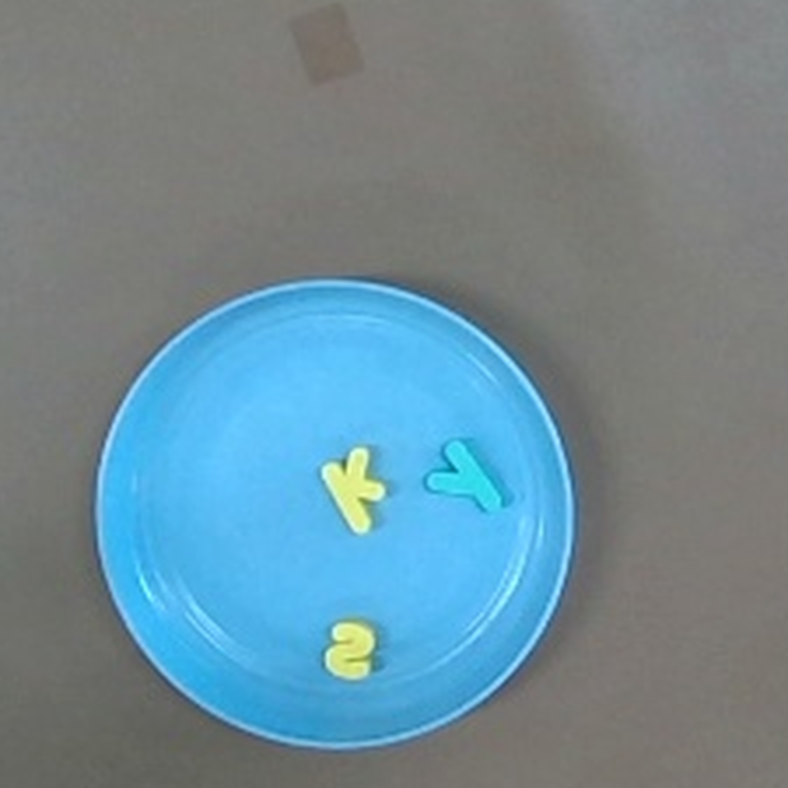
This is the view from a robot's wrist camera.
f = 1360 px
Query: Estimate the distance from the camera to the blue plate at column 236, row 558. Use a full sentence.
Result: In this image, the depth of the blue plate at column 236, row 558 is roughly 584 millimeters.
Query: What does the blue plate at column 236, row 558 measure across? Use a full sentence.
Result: Width-wise, the blue plate at column 236, row 558 comes in at 197 millimeters.
